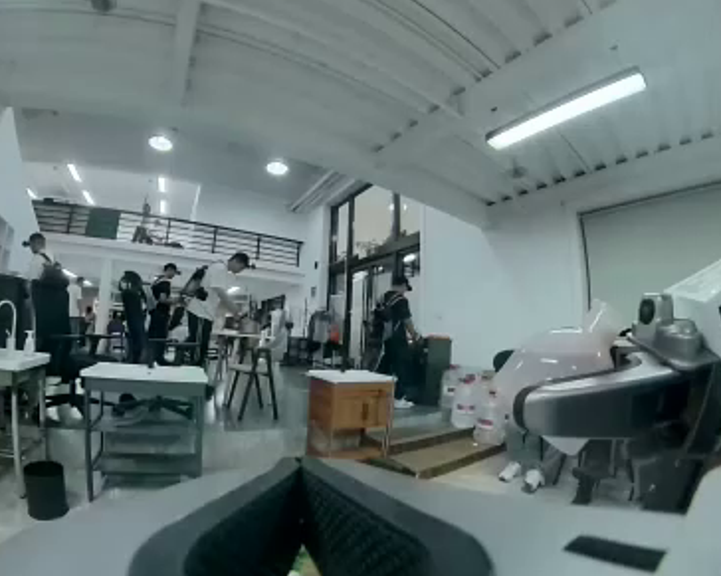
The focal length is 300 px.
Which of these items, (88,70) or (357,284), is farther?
(357,284)

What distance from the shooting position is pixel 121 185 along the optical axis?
603.5 cm

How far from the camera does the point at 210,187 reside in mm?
6996

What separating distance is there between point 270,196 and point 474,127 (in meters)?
6.708

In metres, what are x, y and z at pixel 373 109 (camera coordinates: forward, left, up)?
(2.258, -0.147, 1.432)

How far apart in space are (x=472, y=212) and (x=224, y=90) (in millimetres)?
3016

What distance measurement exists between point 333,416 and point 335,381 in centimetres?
25.4

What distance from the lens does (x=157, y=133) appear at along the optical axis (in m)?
5.092

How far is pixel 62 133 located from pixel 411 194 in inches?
296.67

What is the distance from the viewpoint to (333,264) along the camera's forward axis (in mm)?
7220

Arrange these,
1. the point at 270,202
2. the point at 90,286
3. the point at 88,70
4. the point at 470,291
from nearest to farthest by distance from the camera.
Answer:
the point at 88,70 < the point at 470,291 < the point at 90,286 < the point at 270,202

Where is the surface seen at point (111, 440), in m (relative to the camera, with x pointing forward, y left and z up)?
(1.381, 1.584, -1.014)

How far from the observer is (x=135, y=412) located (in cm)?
177.7

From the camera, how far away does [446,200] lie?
3393mm

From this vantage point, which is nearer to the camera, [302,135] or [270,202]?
[302,135]

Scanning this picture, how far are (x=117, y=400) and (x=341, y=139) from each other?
121.05 inches

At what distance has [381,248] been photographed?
19.344ft

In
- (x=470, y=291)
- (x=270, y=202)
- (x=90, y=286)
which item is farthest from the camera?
(x=270, y=202)

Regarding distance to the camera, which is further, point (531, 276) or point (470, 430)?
point (531, 276)

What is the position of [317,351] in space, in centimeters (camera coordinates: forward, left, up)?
(682.4, 96.7, -148.6)

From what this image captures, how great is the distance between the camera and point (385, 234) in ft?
19.662

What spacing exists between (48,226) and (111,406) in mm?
6595

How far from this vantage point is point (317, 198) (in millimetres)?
7325
